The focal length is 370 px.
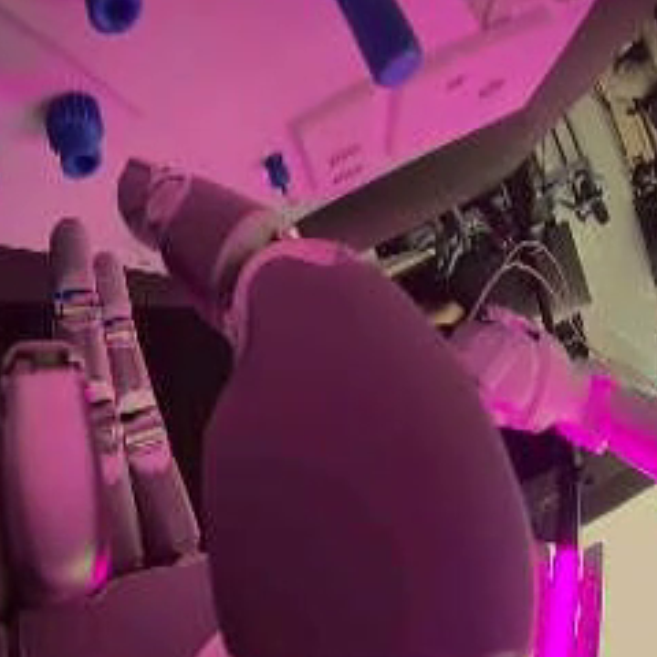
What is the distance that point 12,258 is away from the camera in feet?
0.57

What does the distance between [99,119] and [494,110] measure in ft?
1.03

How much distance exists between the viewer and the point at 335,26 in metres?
0.13

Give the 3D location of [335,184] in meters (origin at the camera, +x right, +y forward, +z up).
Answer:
(0.008, 0.302, 0.094)

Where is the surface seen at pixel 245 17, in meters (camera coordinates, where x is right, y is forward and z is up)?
(-0.022, 0.108, 0.085)

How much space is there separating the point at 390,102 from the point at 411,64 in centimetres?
12.7

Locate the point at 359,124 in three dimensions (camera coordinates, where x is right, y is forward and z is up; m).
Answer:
(0.024, 0.226, 0.102)

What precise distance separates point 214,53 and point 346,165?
16.9 centimetres

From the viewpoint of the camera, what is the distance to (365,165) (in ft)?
0.98

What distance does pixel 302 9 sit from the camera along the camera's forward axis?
11.7cm

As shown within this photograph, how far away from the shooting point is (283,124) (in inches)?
7.73

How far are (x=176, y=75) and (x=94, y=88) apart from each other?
0.03m

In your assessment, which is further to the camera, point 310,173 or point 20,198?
point 310,173

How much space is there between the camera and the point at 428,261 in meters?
1.69

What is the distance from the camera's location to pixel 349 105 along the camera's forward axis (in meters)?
0.20

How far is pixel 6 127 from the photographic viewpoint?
0.09 m

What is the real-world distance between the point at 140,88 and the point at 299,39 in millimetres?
64

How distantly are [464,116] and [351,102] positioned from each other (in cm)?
13.8

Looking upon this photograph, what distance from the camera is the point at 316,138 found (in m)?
0.22

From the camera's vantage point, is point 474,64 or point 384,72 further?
point 474,64

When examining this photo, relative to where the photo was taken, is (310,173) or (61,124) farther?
(310,173)

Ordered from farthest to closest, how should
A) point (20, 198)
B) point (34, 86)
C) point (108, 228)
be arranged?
point (108, 228) > point (20, 198) > point (34, 86)

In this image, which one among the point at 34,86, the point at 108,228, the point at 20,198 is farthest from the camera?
the point at 108,228
